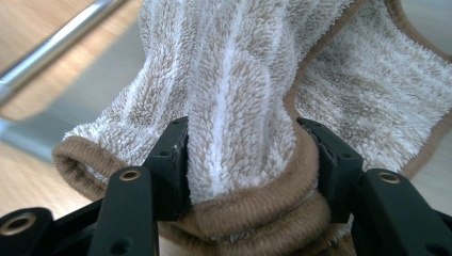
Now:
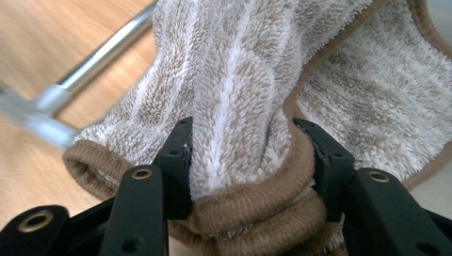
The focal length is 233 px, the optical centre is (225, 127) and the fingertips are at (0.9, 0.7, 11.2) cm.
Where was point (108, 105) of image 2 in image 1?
[50, 99]
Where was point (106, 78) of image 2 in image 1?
[48, 73]
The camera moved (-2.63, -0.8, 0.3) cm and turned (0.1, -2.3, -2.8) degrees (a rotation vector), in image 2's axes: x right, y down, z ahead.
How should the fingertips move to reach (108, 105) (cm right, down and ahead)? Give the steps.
In image 1: (50, 99)
Lens distortion: small
Corrected for the turn = (50, 99) rotated by (-0.1, 2.3, 2.8) degrees = (66, 92)
Parallax in x = 66 - 108 = -42 px
Pixels from centre = 66 - 225 = -159 px
Depth = (focal length * move right - pixels from centre * move ahead) / parallax = (233 * (-2.63) - (-159) * 0.3) / (-42) = (-612.79 - (-47.7)) / (-42) = -565.09 / (-42) = 13.5 cm
Right of the camera = (x - centre x) * depth / focal length = (108 - 225) * 13.5 / 233 = -6.8 cm
Down from the camera = (y - centre y) * depth / focal length = (105 - 127) * 13.5 / 233 = -1.3 cm
From the fingertips = (right, down, depth) - fingertips = (-6.8, -1.3, 13.5) - (0.9, 0.7, 11.2) = (-7.7, -2.0, 2.3) cm
Between the fingers? no
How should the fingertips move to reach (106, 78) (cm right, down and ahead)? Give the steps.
In image 1: (48, 73)
Lens distortion: small
Corrected for the turn = (48, 73) rotated by (-0.1, 2.3, 2.8) degrees = (65, 67)
Parallax in x = 65 - 106 = -41 px
Pixels from centre = 65 - 225 = -160 px
Depth = (focal length * move right - pixels from centre * move ahead) / parallax = (233 * (-2.63) - (-160) * 0.3) / (-41) = (-612.79 - (-48)) / (-41) = -564.79 / (-41) = 13.8 cm
Right of the camera = (x - centre x) * depth / focal length = (106 - 225) * 13.8 / 233 = -7.0 cm
Down from the camera = (y - centre y) * depth / focal length = (78 - 127) * 13.8 / 233 = -2.9 cm
From the fingertips = (right, down, depth) - fingertips = (-7.0, -2.9, 13.8) - (0.9, 0.7, 11.2) = (-7.9, -3.6, 2.6) cm
Between the fingers? no
